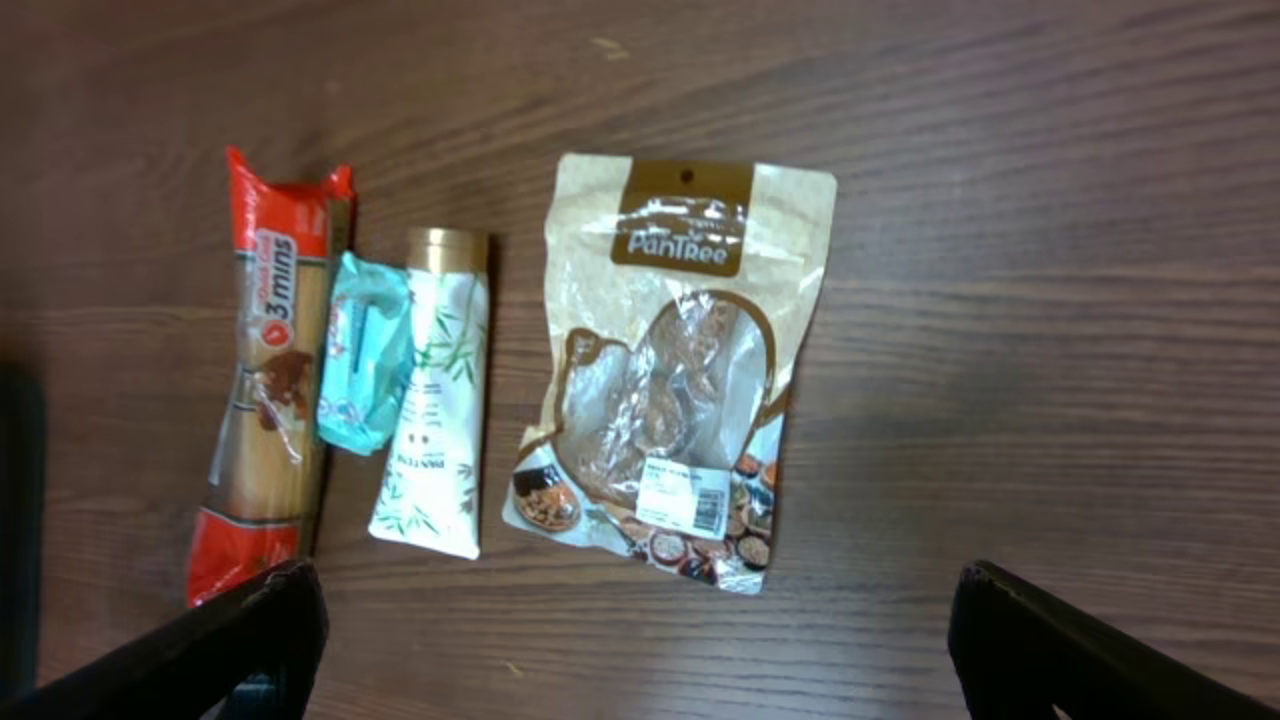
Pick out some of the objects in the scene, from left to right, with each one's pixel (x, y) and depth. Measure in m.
- red spaghetti package: [257, 513]; 0.434 m
- teal plastic packet: [369, 351]; 0.413 m
- white tube with gold cap: [429, 497]; 0.411 m
- brown and white pouch: [681, 297]; 0.347 m

